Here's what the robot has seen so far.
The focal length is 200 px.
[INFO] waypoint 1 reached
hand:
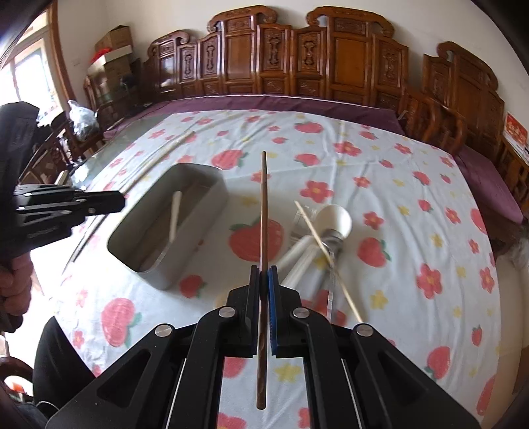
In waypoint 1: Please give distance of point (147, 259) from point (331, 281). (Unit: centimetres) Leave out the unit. 27.4
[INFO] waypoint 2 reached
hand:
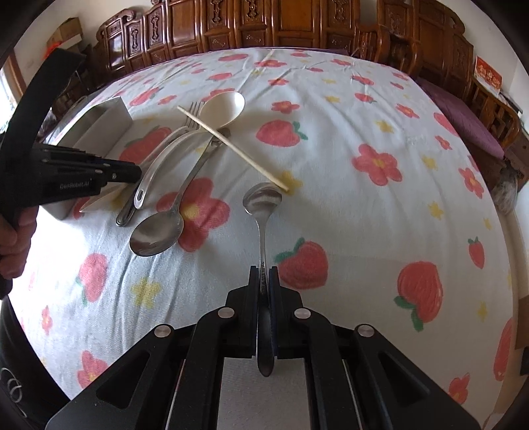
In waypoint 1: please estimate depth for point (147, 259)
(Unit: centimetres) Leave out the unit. 28.4
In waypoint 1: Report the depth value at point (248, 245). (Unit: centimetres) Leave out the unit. 28.9
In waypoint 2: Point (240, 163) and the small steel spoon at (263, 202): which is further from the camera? point (240, 163)
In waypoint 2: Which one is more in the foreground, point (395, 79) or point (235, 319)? point (235, 319)
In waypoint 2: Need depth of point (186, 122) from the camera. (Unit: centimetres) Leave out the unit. 23.1
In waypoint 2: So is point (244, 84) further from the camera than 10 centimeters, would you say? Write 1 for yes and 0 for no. 1
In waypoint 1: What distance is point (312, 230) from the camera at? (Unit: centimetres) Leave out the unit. 27.5
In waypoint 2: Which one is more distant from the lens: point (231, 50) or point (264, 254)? point (231, 50)
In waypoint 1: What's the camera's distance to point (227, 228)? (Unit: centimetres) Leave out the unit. 31.1
